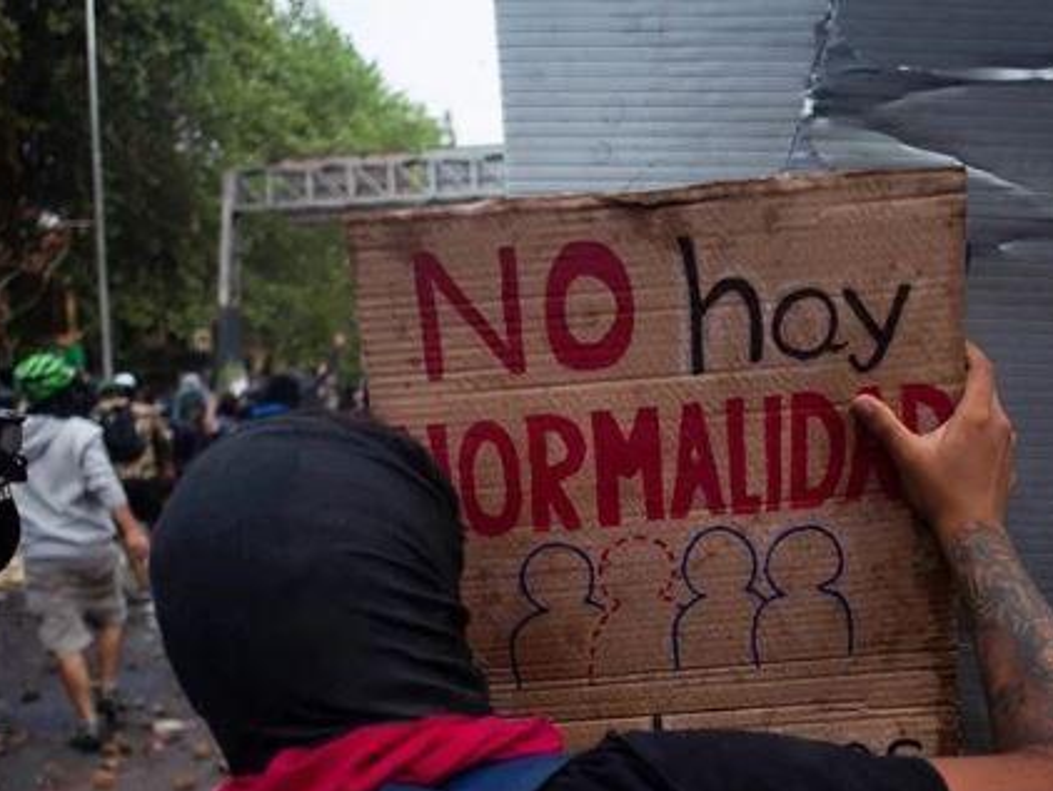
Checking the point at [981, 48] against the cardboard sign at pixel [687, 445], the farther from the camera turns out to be the point at [981, 48].
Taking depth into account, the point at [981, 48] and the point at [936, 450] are 0.49 meters apart.
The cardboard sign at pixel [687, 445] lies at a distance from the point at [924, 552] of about 0.20 meters.
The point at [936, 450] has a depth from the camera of 1.34 meters.
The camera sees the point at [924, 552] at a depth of 1.38 meters.
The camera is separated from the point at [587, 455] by 1.39 meters.
